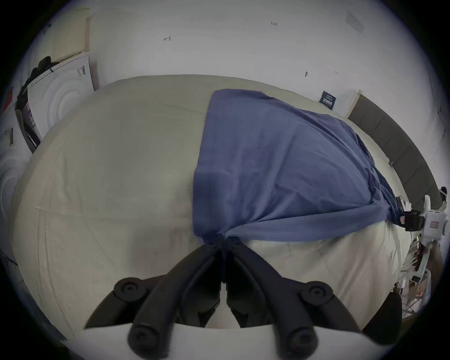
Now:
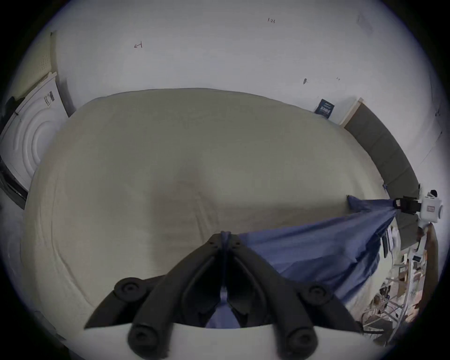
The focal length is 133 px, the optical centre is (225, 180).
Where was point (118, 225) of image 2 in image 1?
[143, 121]
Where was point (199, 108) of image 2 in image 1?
[218, 82]
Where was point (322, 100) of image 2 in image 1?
[324, 92]
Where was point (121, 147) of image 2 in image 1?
[154, 93]
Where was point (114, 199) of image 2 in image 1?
[144, 110]
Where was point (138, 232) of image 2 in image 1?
[162, 122]
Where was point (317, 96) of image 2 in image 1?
[319, 88]
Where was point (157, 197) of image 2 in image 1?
[185, 108]
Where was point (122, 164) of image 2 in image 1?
[155, 98]
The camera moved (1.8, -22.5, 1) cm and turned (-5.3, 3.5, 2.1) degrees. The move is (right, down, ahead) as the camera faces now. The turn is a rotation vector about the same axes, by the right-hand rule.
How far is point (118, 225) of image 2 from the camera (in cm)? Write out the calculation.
Same point in image 1: (143, 121)
Lens distortion: too large to triangulate
Depth by eye ≈ 19.3 cm
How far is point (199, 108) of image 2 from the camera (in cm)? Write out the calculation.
Same point in image 1: (218, 82)
Lens distortion: too large to triangulate
Depth by eye ≈ 44.8 cm
